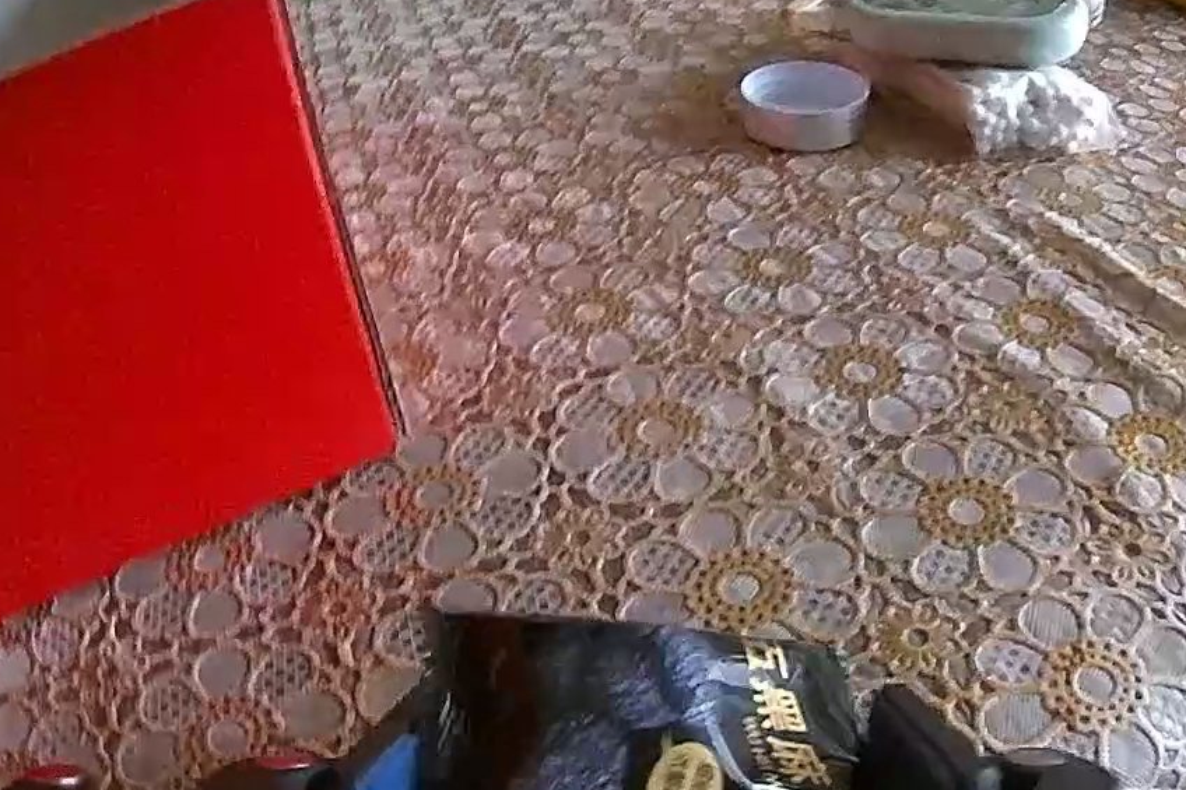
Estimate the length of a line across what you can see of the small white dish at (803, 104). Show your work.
Physical size ~ 4.0 cm
Edge pixels: (734, 106), (867, 106)
Size in pixels = 867 - 734 = 133 px
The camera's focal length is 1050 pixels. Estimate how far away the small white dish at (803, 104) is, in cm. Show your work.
Depth = focal length * physical size / size in pixels = 1050 * 4.0 / 133 = 31.6 cm
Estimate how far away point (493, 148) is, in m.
0.32
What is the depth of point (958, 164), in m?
0.30
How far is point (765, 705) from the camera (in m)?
0.13
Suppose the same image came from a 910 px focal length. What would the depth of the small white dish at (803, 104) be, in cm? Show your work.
Depth = focal length * physical size / size in pixels = 910 * 4.0 / 133 = 27.4 cm
